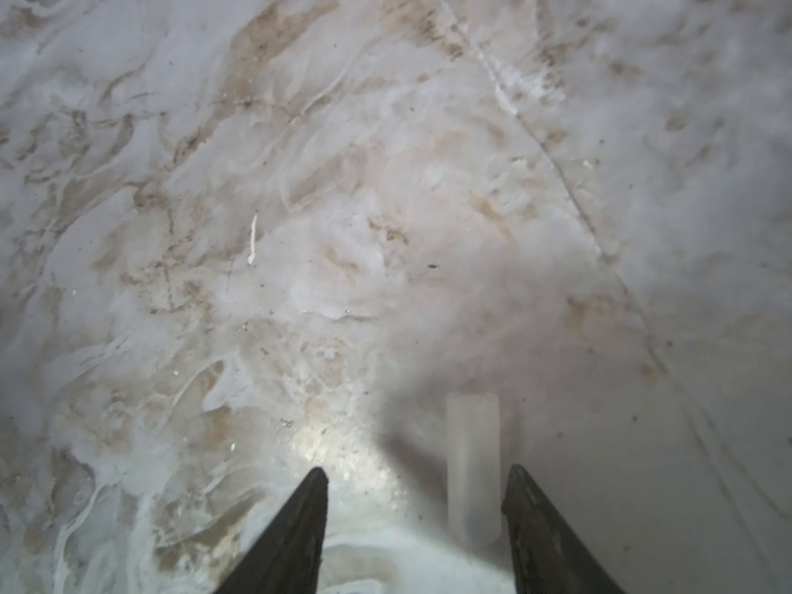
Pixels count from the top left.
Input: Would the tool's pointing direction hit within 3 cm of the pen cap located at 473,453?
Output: yes
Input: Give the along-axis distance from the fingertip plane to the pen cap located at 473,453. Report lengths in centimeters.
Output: Around 0.9 cm to go.
